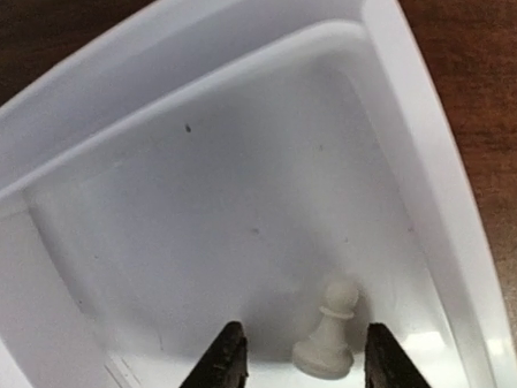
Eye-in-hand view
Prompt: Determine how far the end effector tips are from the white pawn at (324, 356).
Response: 0.6 centimetres

